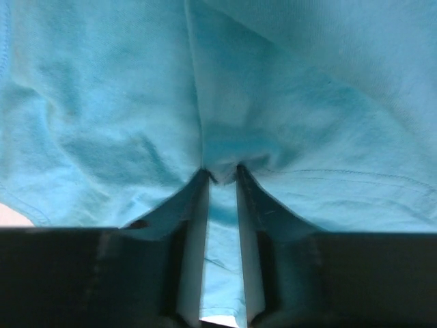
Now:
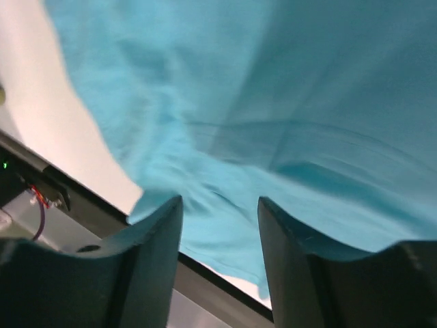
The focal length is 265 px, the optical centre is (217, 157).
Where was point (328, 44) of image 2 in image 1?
[285, 142]
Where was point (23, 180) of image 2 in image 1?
out of view
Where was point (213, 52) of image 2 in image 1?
[181, 154]
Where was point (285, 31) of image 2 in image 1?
[249, 135]
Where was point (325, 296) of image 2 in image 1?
on the gripper
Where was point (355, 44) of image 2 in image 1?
[306, 141]
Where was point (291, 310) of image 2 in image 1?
on the gripper
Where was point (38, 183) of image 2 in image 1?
out of view
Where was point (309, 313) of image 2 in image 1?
on the gripper
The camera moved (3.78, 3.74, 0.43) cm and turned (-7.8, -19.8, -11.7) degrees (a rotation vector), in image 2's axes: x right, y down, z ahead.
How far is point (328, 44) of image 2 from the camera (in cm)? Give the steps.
Same point in image 1: (285, 142)
Lens distortion: small
Corrected for the turn = (285, 142) rotated by (7.8, 19.8, 11.7) degrees = (405, 127)
Disparity in y = 127 − 44 = 83 px
Pixels from centre = 127 − 157 = -30 px
Depth = (focal length × move down − pixels from centre × move ahead) / disparity = (265 × 3.74 − (-30) × 0.43) / 83 = (991.1 − (-12.9)) / 83 = 1004 / 83 = 12.1 cm
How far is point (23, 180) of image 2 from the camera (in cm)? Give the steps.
Same point in image 1: out of view, so can't triangulate
Estimated depth ≈ 43.1 cm
